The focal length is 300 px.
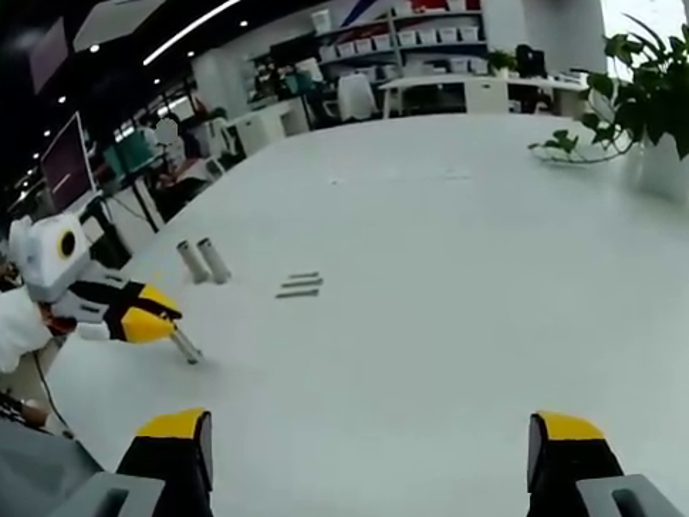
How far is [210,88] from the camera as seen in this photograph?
501.1 centimetres

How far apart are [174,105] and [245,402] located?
655.3 cm

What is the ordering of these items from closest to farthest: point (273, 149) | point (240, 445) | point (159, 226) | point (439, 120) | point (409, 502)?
1. point (409, 502)
2. point (240, 445)
3. point (439, 120)
4. point (273, 149)
5. point (159, 226)

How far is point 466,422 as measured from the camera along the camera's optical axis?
0.176m

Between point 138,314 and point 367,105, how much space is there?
14.178 ft

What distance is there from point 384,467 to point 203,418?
6.08 inches

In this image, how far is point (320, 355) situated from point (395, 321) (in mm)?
76

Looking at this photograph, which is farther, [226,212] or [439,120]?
[439,120]

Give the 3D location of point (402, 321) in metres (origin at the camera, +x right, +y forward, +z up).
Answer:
(0.053, 0.267, -0.058)

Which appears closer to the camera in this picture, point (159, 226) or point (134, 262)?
point (134, 262)

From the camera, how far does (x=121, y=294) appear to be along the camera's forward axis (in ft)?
0.730

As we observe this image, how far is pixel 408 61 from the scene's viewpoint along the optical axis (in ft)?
14.111

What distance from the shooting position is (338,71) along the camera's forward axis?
4740mm

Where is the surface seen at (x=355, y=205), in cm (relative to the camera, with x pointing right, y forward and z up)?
(1.8, 48.1, 8.6)

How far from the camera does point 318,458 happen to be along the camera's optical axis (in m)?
0.181

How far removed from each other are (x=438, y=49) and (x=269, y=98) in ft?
9.578

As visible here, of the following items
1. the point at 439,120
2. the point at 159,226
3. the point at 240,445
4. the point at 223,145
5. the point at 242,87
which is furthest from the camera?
the point at 242,87

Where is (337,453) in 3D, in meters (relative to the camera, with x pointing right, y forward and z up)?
(-0.006, 0.181, -0.138)

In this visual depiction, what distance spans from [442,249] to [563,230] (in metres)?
0.171

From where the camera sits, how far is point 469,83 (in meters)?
2.291

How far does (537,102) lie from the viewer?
294.4 cm

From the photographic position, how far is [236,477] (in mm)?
175

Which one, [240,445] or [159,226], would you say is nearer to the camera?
[240,445]
